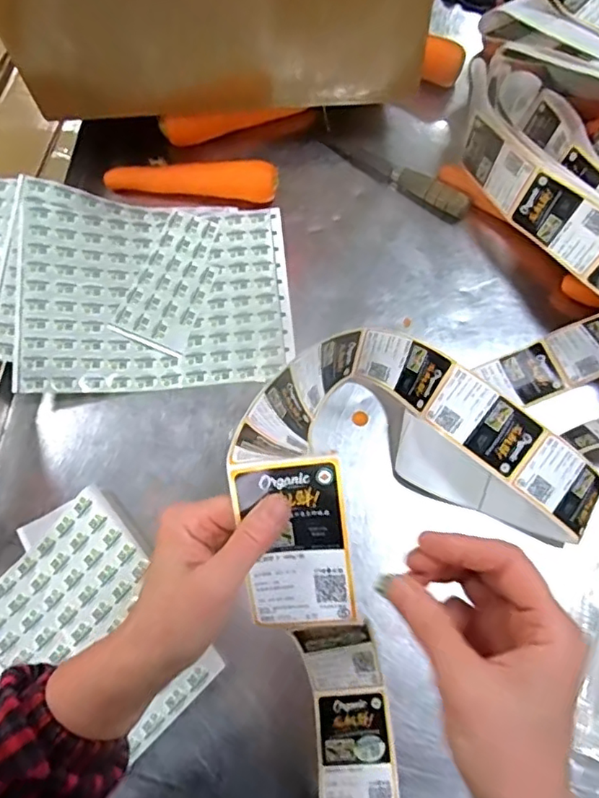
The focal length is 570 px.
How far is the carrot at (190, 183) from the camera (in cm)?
66.9
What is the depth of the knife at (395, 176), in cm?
67.0
